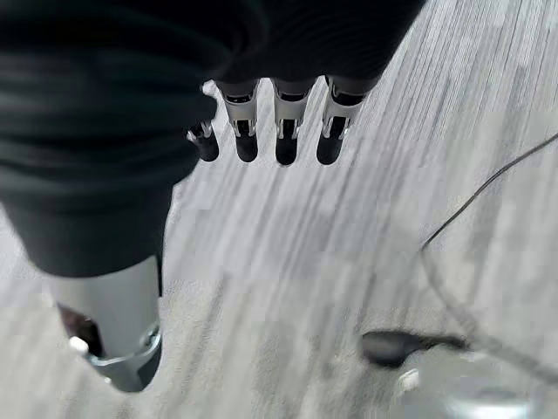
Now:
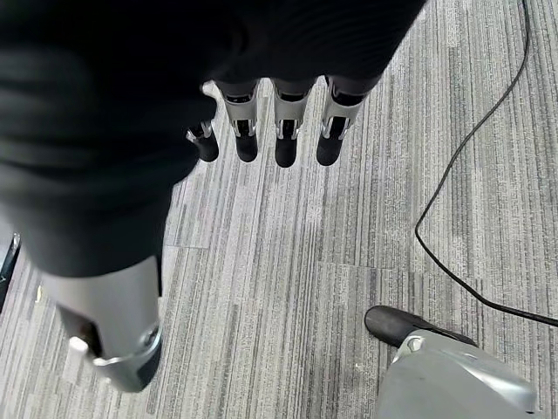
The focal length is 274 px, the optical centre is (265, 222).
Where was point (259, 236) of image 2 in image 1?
[262, 210]
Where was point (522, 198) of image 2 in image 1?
[549, 240]
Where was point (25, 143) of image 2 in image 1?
on the gripper
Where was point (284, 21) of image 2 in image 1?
on the gripper
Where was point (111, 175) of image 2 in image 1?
on the gripper
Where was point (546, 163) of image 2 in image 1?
out of view
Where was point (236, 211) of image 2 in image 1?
[244, 178]
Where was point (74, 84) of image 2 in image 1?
on the gripper
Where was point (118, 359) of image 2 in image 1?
on the gripper
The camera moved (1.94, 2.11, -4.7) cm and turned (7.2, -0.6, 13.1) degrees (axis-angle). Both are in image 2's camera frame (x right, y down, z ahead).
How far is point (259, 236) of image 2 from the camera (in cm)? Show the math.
Same point in image 1: (262, 210)
Lens distortion: small
With the camera's turn undone = (262, 210) rotated by (-7.2, 0.6, -13.1) degrees = (266, 245)
Parallax in y = 245 − 236 = 9 px, too small to triangulate
Depth ≈ 72.6 cm
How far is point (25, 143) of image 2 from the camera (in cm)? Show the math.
Same point in image 1: it moves with the camera, so can't triangulate
Depth ≈ 5.4 cm
